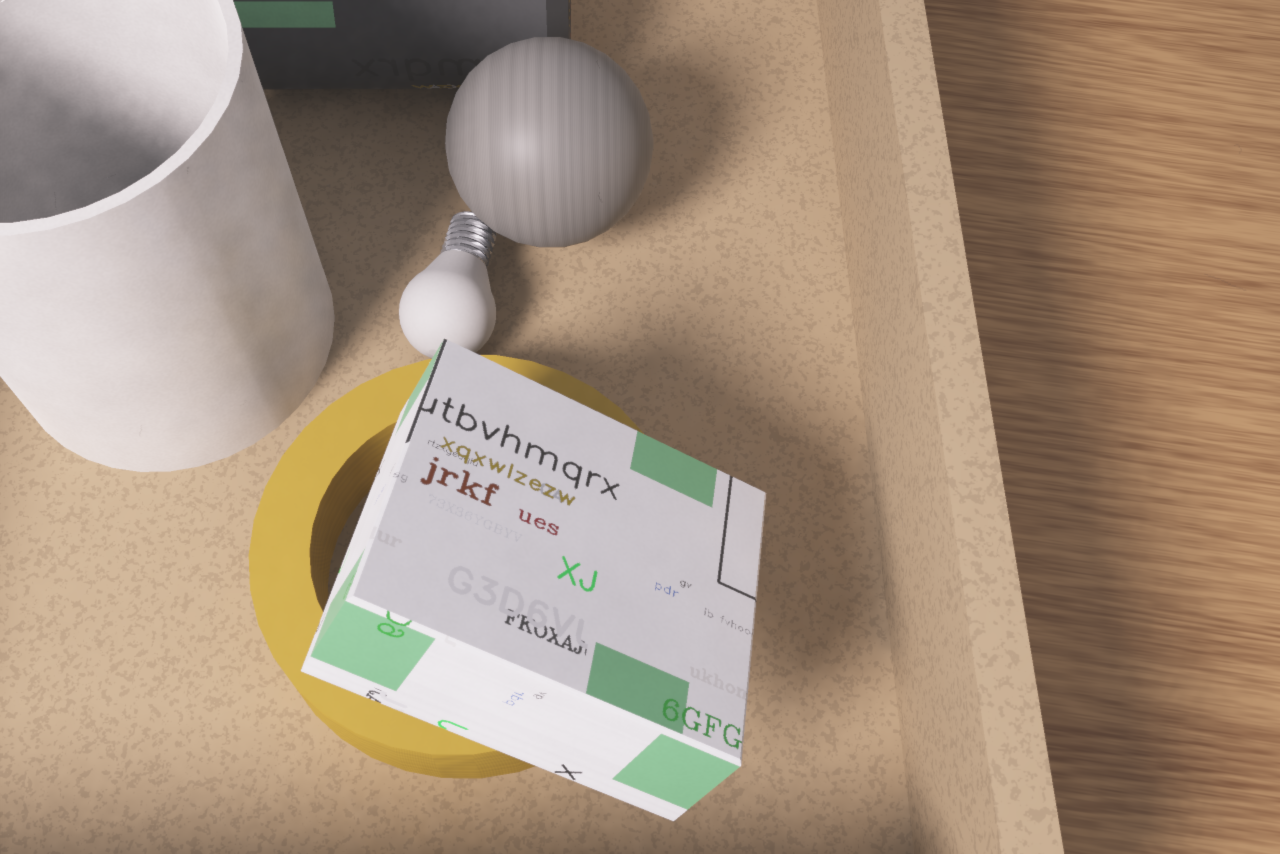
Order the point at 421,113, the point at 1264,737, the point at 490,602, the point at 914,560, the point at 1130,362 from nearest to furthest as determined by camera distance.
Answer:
the point at 490,602
the point at 914,560
the point at 1264,737
the point at 1130,362
the point at 421,113

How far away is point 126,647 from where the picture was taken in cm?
33.5

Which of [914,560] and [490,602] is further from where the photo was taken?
[914,560]

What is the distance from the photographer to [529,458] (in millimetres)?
280

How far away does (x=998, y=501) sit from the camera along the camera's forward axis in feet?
0.92

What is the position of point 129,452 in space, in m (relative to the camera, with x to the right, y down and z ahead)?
(-0.133, 0.007, 0.347)

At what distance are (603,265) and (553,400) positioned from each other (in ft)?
0.35

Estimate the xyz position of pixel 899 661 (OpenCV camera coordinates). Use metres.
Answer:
(0.064, 0.058, 0.330)

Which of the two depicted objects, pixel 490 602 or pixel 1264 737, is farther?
pixel 1264 737

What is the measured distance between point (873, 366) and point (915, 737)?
9.9cm

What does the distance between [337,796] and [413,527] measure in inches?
3.93

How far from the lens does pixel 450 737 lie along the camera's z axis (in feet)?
0.99

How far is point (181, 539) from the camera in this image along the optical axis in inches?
13.74

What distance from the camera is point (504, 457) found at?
276 mm

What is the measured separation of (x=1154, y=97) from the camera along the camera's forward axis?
43.0 cm

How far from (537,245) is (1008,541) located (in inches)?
6.11

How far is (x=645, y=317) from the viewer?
384 mm
